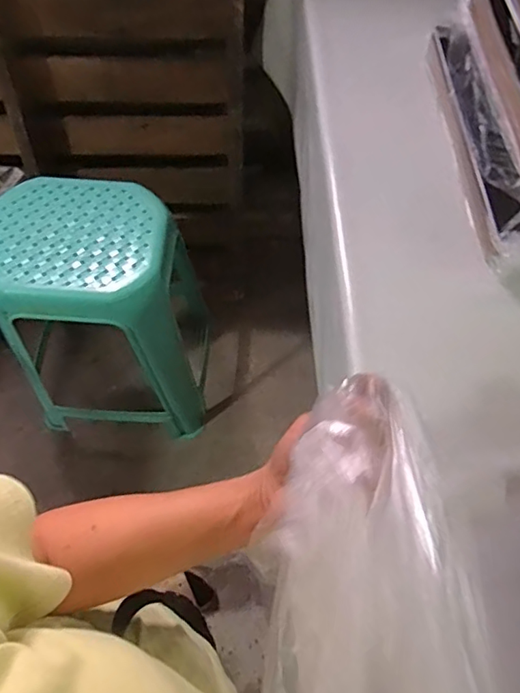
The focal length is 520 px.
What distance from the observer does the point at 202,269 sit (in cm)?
150.0

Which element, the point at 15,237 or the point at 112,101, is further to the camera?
the point at 112,101

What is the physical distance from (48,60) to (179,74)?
0.272 metres

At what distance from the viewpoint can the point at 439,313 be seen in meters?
0.625

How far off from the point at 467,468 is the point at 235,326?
3.184ft

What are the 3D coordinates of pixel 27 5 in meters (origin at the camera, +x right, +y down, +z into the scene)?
(-0.460, -0.674, 1.053)

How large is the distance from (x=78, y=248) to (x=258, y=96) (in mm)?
629

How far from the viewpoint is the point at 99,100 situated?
1.174 meters

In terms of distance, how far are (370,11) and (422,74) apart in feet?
0.553

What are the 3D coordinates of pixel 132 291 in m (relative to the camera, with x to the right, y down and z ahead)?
(-0.218, -0.093, 0.891)

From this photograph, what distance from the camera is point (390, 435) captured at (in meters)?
0.304

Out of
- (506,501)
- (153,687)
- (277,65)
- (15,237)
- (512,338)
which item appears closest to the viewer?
(153,687)

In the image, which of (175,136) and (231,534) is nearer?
(231,534)

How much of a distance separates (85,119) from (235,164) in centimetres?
35.8

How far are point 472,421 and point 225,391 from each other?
876mm

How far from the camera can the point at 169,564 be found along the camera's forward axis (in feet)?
1.205

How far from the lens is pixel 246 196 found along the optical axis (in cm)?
144.5

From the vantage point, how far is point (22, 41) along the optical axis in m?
1.090

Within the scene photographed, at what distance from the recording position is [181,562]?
36.9 centimetres

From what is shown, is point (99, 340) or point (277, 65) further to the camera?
point (99, 340)

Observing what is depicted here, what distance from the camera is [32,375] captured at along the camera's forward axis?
1.043 metres

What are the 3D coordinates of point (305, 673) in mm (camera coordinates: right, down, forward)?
(24, 172, 268)

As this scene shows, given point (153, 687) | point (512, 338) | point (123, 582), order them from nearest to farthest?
point (153, 687) → point (123, 582) → point (512, 338)
